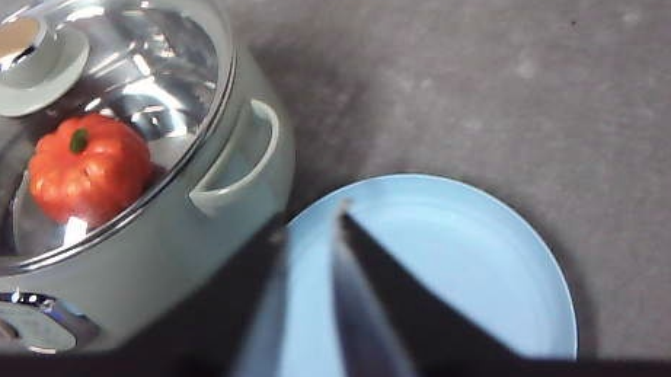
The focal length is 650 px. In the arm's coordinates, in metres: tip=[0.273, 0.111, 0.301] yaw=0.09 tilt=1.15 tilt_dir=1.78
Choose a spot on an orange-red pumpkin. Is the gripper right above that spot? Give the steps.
Orange-red pumpkin: pixel (88, 166)
Where the gripper would land: below the picture
Gap right in the picture ≈ -0.194 m
Gap up in the picture ≈ 0.191 m
Picture right, in the arm's axes = (cos(yaw), sin(yaw)) = (cos(0.09), sin(0.09)) = (0.996, 0.090)
Picture up, in the arm's axes = (-sin(yaw), cos(yaw)) = (-0.090, 0.996)
Move = gap right × picture right + gap up × picture up = -0.194 × (0.996, 0.090) + 0.191 × (-0.090, 0.996) = (-0.210, 0.173) m
Target = tip + move = (0.273, 0.111) + (-0.210, 0.173) = (0.063, 0.284) m
Distance to move = √((-0.210)² + 0.173²) = 0.272 m
Lined up (within 0.02 m)? 0.272 ≥ 0.02, so no
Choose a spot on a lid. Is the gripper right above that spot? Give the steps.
Lid: pixel (149, 45)
Where the gripper would land: below the picture
Gap right in the picture ≈ -0.174 m
Gap up in the picture ≈ 0.307 m
Picture right, in the arm's axes = (cos(yaw), sin(yaw)) = (cos(0.09), sin(0.09)) = (0.996, 0.090)
Picture up, in the arm's axes = (-sin(yaw), cos(yaw)) = (-0.090, 0.996)
Move = gap right × picture right + gap up × picture up = -0.174 × (0.996, 0.090) + 0.307 × (-0.090, 0.996) = (-0.201, 0.290) m
Target = tip + move = (0.273, 0.111) + (-0.201, 0.290) = (0.072, 0.401) m
Distance to move = √((-0.201)² + 0.290²) = 0.353 m
Lined up (within 0.02 m)? 0.353 ≥ 0.02, so no
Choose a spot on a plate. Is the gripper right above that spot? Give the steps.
Plate: pixel (460, 264)
Where the gripper would land: below the picture
Gap right in the picture ≈ 0.031 m
Gap up in the picture ≈ 0.142 m
Picture right, in the arm's axes = (cos(yaw), sin(yaw)) = (cos(0.09), sin(0.09)) = (0.996, 0.090)
Picture up, in the arm's axes = (-sin(yaw), cos(yaw)) = (-0.090, 0.996)
Move = gap right × picture right + gap up × picture up = 0.031 × (0.996, 0.090) + 0.142 × (-0.090, 0.996) = (0.018, 0.144) m
Target = tip + move = (0.273, 0.111) + (0.018, 0.144) = (0.291, 0.255) m
Distance to move = √(0.018² + 0.144²) = 0.145 m
Lined up (within 0.02 m)? 0.145 ≥ 0.02, so no
